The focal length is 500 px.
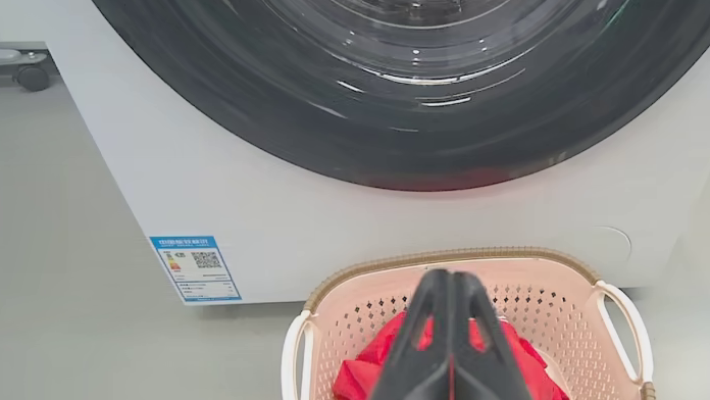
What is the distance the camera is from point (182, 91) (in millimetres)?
399

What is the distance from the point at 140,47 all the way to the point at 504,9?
0.884ft

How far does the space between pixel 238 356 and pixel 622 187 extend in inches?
17.69

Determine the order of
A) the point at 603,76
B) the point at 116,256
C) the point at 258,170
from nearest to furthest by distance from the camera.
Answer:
the point at 603,76, the point at 258,170, the point at 116,256

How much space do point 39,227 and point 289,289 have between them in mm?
425

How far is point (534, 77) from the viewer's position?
0.36 meters

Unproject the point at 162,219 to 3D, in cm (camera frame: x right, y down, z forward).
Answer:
(-18.3, 2.1, 53.3)

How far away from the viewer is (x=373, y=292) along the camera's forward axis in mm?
486

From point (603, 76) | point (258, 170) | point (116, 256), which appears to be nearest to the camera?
point (603, 76)

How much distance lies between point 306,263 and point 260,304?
0.12m

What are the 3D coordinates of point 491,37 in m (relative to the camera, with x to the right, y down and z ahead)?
(0.111, -0.133, 0.398)

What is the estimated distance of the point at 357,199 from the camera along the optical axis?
49.1 cm

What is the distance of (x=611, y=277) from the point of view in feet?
1.77

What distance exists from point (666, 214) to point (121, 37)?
0.51 m

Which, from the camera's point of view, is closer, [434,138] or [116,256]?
[434,138]

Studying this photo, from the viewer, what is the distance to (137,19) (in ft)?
1.20

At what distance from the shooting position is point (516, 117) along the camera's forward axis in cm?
37.3

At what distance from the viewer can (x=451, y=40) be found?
1.349 ft

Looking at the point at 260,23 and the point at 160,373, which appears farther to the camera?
the point at 160,373

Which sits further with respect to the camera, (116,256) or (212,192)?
(116,256)

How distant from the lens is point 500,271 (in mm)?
477

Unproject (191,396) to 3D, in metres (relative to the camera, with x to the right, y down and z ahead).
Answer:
(-0.166, 0.204, 0.556)

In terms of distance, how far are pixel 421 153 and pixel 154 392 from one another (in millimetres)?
388
